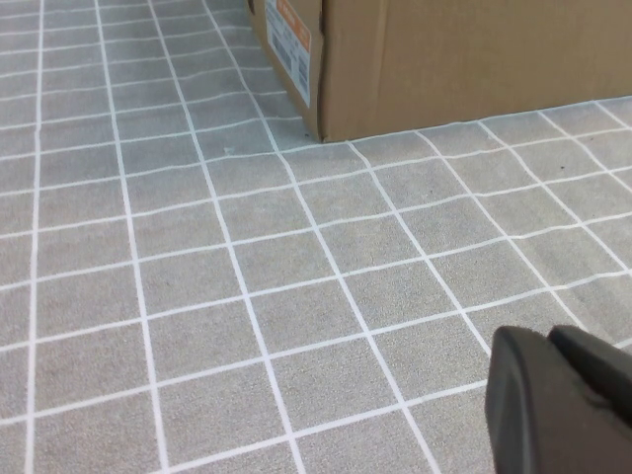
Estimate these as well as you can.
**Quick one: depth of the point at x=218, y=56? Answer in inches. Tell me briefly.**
Maybe 19 inches.

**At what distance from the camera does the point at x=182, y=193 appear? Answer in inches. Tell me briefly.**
Depth: 14 inches.

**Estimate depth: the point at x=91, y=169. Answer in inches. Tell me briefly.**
Somewhere near 14 inches.

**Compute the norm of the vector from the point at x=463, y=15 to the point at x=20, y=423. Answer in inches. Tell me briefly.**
That's roughly 12 inches.

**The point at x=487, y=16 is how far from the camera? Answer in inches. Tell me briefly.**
Depth: 14 inches.

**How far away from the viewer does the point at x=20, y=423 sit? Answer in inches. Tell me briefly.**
The point at x=20, y=423 sits about 9 inches away.

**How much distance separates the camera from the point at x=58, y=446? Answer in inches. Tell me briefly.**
The camera is 9 inches from the point at x=58, y=446.

